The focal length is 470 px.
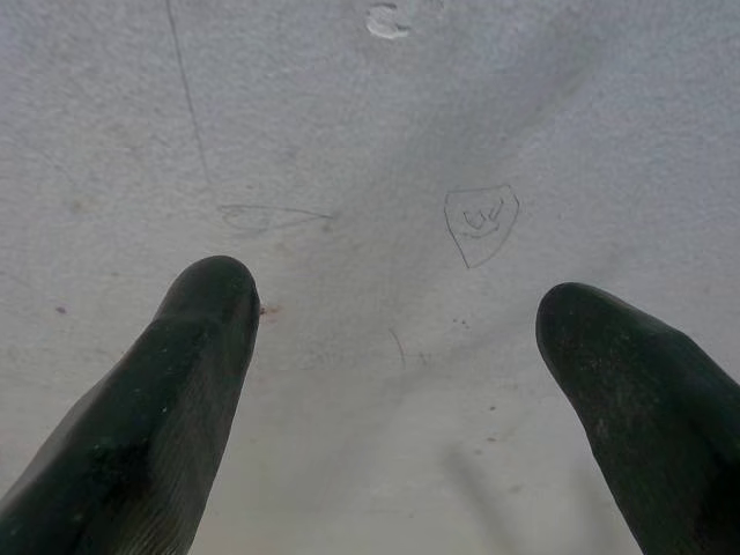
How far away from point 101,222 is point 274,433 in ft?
0.578

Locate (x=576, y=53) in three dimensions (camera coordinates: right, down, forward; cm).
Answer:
(7.1, -7.7, 15.9)

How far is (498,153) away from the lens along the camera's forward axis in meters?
0.183

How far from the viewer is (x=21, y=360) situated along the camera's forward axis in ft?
0.829

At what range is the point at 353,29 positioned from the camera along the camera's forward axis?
0.152 m

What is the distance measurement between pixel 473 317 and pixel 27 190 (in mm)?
206

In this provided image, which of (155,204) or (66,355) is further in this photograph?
(66,355)

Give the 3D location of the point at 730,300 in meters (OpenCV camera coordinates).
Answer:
(0.189, 0.011, 0.243)

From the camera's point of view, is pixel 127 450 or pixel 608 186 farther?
pixel 608 186

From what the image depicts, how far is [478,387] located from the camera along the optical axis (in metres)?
0.287

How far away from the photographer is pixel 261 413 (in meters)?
0.295

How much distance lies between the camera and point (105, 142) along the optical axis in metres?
0.173

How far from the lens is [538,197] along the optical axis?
19.8 cm

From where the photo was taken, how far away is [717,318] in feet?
0.829

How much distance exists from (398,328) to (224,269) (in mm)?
164

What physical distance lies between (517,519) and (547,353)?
39.5 centimetres

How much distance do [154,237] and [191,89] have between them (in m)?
0.070

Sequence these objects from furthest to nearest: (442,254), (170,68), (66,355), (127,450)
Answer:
(66,355) > (442,254) > (170,68) > (127,450)

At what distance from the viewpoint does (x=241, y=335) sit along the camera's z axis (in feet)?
0.288

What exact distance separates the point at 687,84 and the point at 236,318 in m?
0.179

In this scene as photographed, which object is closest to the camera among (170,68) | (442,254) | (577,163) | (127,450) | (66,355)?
(127,450)

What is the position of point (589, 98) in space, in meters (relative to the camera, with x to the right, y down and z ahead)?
(0.080, -0.066, 0.170)

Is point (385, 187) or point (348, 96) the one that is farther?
point (385, 187)
